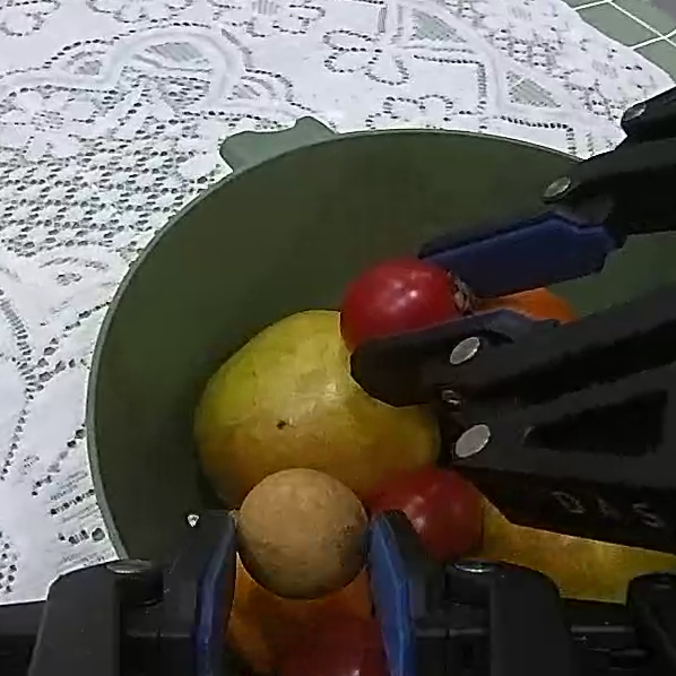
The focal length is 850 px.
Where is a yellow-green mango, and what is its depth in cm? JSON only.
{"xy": [297, 407], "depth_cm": 21.5}
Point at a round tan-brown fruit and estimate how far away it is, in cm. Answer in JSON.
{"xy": [304, 534], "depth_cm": 14.5}
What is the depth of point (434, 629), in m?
0.101
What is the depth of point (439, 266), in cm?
20.8
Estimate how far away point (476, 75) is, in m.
0.428
